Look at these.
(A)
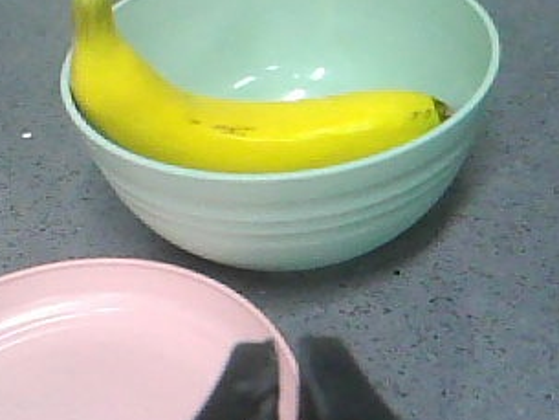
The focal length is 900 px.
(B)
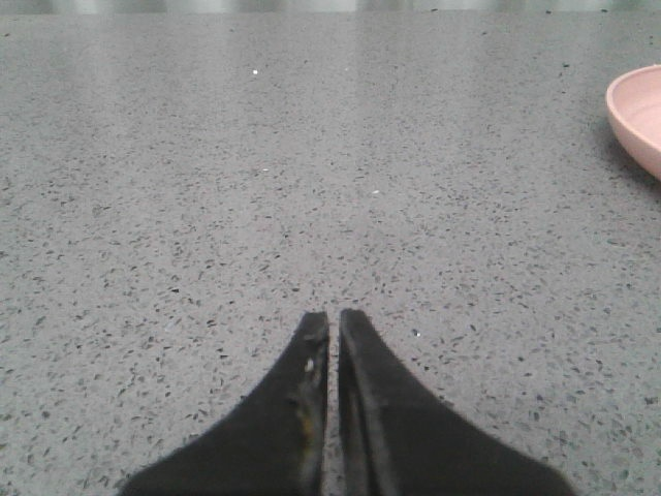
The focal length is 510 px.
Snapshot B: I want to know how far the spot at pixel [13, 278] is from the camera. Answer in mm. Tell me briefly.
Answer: It's roughly 206 mm from the lens.
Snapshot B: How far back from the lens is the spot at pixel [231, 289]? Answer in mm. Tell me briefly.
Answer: Around 199 mm.
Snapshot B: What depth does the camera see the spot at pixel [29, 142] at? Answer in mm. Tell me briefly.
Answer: It's 311 mm away.
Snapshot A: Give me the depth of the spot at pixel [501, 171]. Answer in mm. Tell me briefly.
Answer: 476 mm or so.
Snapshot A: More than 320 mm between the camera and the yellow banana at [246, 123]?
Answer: Yep
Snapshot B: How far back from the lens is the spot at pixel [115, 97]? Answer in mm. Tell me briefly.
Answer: The depth is 371 mm.
